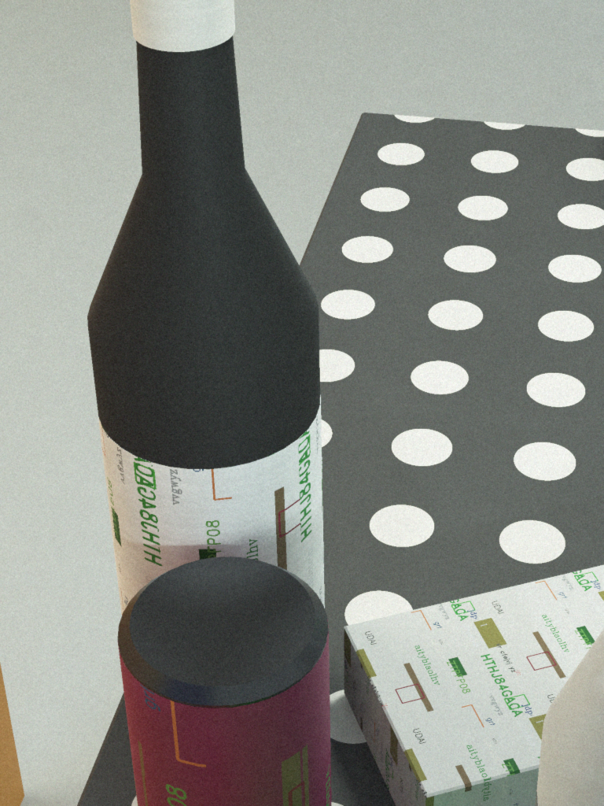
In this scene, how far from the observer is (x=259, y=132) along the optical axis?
8.867ft

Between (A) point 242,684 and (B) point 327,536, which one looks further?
(B) point 327,536

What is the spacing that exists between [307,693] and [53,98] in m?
2.435

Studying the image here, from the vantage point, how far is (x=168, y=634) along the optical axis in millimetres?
507

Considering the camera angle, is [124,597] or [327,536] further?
[327,536]

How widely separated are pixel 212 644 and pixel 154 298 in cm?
10.8

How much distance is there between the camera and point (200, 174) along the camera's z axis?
492mm

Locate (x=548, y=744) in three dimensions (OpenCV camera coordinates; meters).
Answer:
(0.067, 0.092, 0.444)

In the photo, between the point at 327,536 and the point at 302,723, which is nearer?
the point at 302,723

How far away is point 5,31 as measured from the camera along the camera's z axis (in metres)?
3.055

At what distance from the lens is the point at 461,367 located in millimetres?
834

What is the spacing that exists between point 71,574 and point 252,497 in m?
1.331

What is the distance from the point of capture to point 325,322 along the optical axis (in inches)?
34.25

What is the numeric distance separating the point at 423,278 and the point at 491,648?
12.85 inches

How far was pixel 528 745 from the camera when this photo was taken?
22.83 inches

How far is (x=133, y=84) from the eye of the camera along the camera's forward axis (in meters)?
2.860

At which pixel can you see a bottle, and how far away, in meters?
(204, 331), 0.506 meters

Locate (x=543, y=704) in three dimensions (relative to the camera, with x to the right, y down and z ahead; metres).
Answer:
(0.087, 0.109, 0.595)
